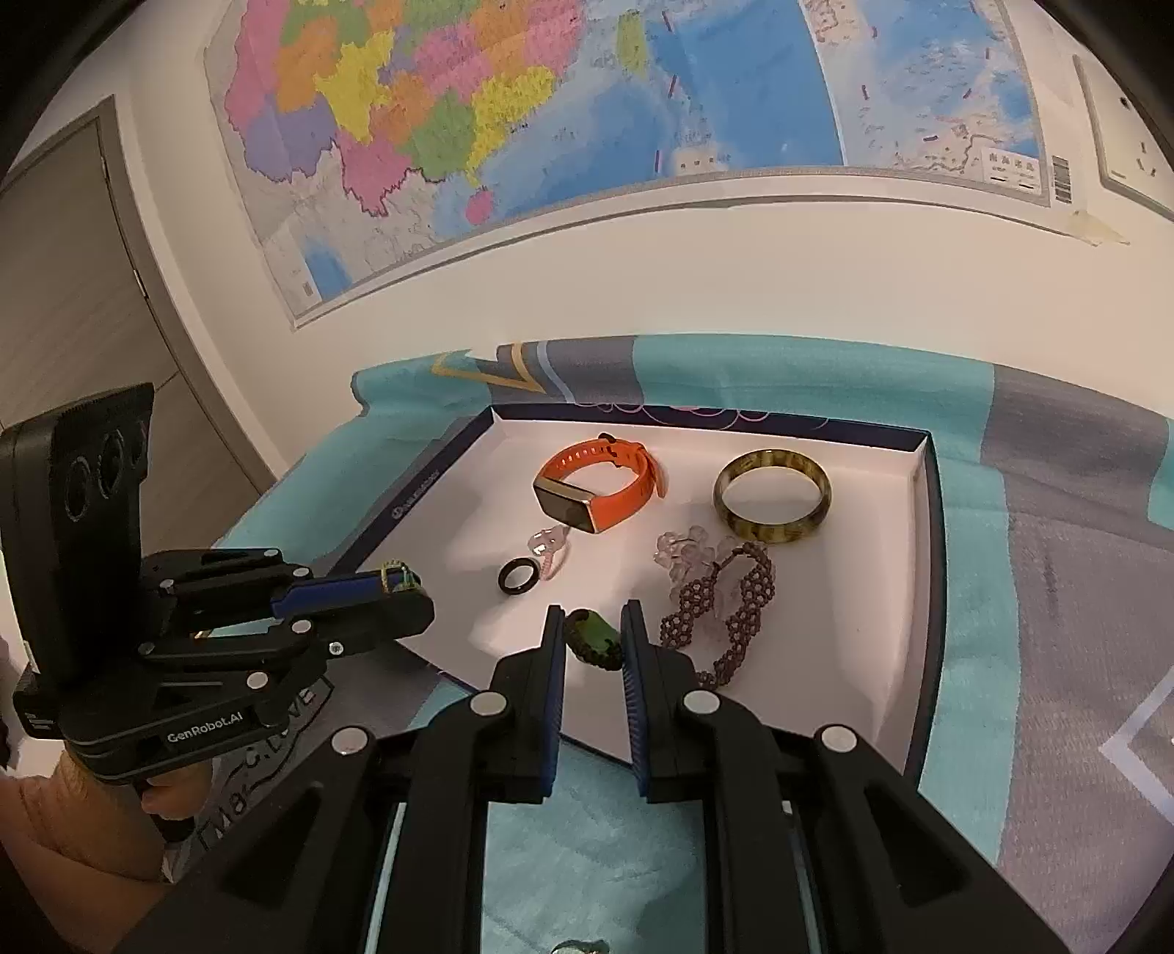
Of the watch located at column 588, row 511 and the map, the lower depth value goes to the watch.
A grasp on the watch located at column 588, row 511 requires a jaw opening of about 2.6 in.
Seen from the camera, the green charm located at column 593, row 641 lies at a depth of 4.7 in.
